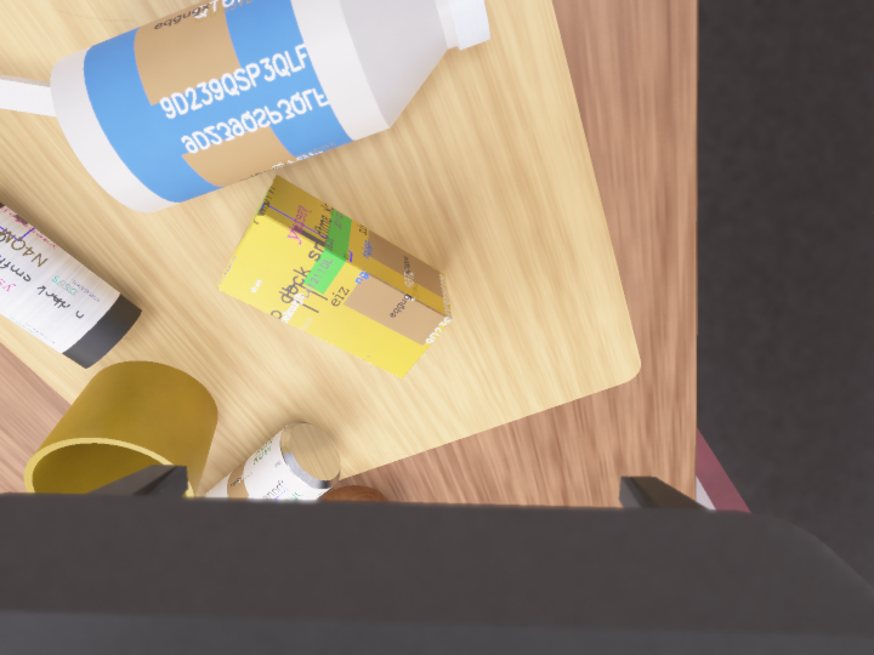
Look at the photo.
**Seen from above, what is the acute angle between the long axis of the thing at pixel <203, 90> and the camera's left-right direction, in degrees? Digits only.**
18

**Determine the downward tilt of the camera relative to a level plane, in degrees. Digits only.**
55

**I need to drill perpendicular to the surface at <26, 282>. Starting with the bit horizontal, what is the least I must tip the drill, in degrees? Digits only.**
54

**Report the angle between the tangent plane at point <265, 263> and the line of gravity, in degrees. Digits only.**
90

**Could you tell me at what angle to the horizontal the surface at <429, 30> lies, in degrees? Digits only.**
33

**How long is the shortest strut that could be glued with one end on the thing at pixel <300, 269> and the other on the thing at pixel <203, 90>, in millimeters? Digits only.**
13

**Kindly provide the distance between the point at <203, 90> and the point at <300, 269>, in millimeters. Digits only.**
92

